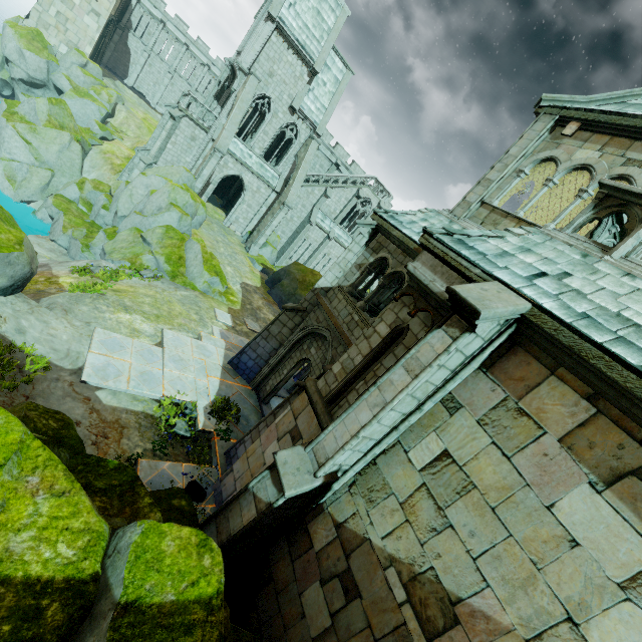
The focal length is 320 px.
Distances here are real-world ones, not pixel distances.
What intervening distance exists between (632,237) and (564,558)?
4825mm

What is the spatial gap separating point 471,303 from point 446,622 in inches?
168

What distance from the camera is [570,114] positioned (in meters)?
9.09

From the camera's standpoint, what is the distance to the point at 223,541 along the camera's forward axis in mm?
5980

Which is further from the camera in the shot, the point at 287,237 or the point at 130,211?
the point at 287,237

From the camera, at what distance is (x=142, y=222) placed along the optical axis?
20578 millimetres

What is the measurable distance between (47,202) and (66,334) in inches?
863

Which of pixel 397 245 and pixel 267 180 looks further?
pixel 267 180

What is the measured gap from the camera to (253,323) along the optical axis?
18.7m

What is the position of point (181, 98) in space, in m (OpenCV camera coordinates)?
(-12.13, -19.26, 27.83)

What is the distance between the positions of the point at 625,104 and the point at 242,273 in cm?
2157

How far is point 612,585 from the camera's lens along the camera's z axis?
3410 mm

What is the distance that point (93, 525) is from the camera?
3014mm

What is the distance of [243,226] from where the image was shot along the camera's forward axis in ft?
107

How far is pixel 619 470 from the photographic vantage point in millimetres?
3689

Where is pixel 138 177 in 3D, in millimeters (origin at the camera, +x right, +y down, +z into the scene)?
(-13400, -10594, 23625)

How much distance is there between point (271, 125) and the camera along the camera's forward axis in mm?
28938

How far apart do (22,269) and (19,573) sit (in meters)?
8.59

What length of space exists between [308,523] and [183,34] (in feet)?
222

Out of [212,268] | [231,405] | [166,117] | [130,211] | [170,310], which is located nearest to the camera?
[231,405]

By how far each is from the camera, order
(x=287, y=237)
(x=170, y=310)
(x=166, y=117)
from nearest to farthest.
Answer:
(x=170, y=310), (x=166, y=117), (x=287, y=237)

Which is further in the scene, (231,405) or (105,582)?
(231,405)

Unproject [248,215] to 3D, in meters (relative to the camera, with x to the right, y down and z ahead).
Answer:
(-7.30, -10.62, 32.22)
